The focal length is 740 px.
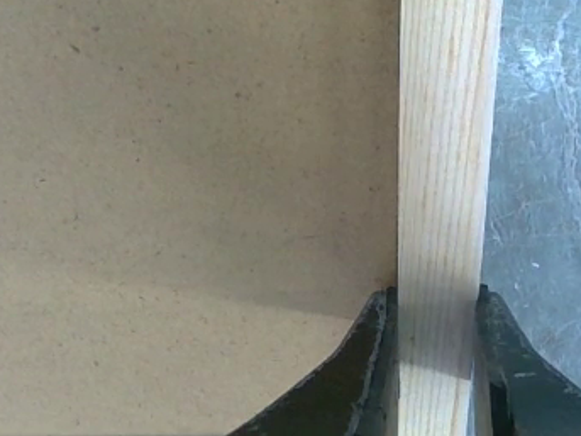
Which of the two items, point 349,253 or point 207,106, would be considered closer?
point 207,106

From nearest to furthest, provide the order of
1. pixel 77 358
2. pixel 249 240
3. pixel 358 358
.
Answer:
1. pixel 358 358
2. pixel 249 240
3. pixel 77 358

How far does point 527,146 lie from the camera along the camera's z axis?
0.678 ft

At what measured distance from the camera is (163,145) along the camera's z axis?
0.697ft

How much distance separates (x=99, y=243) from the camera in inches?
9.05

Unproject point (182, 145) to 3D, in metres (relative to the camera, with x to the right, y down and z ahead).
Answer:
(-0.028, -0.020, 0.212)

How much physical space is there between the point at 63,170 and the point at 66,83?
0.026 m

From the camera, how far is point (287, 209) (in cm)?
22.2

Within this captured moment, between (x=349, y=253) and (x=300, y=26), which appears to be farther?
(x=349, y=253)

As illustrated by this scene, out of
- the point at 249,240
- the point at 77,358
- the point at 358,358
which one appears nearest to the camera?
the point at 358,358

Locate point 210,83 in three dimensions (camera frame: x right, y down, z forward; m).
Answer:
(-0.020, -0.035, 0.202)

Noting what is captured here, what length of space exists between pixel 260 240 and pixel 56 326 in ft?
0.230

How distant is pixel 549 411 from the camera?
8.1 cm

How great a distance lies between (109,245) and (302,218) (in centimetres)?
5.6

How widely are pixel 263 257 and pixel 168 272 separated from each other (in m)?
0.029

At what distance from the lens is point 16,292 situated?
240mm

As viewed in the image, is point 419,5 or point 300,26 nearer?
point 419,5

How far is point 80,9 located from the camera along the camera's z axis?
0.193m

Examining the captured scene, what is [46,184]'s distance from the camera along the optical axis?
0.722 ft

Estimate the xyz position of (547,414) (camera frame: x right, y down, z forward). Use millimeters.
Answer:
(29, 23, 80)

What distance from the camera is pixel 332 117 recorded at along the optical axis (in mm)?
206

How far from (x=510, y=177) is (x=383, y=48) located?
0.182ft

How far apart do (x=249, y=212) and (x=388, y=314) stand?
0.321 feet
